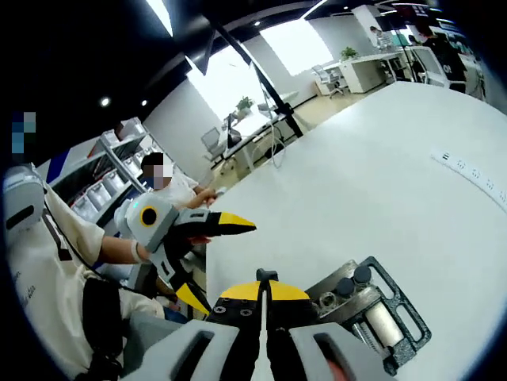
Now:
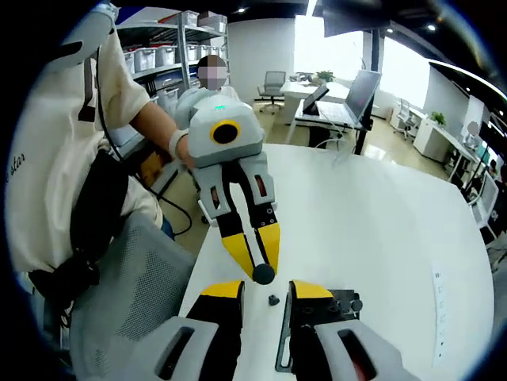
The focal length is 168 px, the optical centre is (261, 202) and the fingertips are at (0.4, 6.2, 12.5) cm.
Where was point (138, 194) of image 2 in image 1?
[129, 299]
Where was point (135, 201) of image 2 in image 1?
[129, 304]
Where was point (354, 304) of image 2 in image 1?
[358, 275]
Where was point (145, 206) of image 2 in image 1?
[141, 305]
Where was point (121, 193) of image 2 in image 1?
[116, 303]
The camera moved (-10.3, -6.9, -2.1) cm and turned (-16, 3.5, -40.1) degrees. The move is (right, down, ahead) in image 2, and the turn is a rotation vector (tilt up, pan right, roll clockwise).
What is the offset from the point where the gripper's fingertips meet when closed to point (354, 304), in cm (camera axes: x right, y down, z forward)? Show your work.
Match in image 1: (358, 275)
Lens distortion: too large to triangulate
Estimated depth ≈ 18.5 cm
Right of the camera ≈ 13.6 cm
Down from the camera ≈ 14.9 cm
From the fingertips = (right, down, depth) − fingertips = (13.6, 14.9, 18.5) − (0.4, 6.2, 12.5) = (13.2, 8.7, 6.0) cm
Between the fingers? no
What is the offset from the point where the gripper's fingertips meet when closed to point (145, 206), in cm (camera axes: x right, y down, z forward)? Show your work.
Match in image 1: (141, 305)
Lens distortion: large, but it mostly cancels out here
With the camera's turn undone = (141, 305) rotated by (16, -3.5, 40.1) degrees = (109, 156)
Disparity in y = 156 − 206 = -50 px
Pixels from centre = 156 − 202 = -46 px
Depth = (focal length × move down − pixels from centre × move ahead) ÷ disparity = (168 × (-6.9) − (-46) × (-2.1)) ÷ (-50) = (-1159.2 − 96.6) ÷ (-50) = -1255.8 ÷ (-50) = 25.1 cm
Right of the camera ≈ -20.9 cm
Down from the camera ≈ 0.8 cm
From the fingertips = (right, down, depth) − fingertips = (-20.9, 0.8, 25.1) − (0.4, 6.2, 12.5) = (-21.3, -5.4, 12.6) cm
Between the fingers? no
